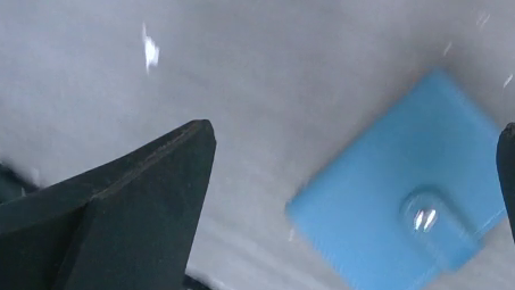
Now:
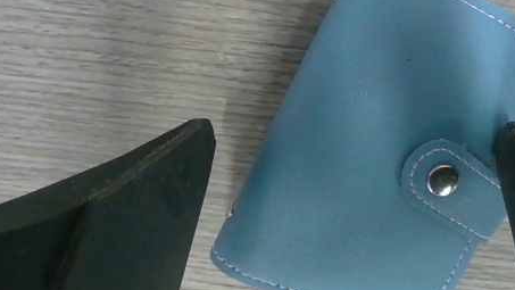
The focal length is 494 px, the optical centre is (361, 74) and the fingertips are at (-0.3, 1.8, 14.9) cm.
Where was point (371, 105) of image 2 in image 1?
[396, 164]
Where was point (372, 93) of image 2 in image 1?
[400, 157]
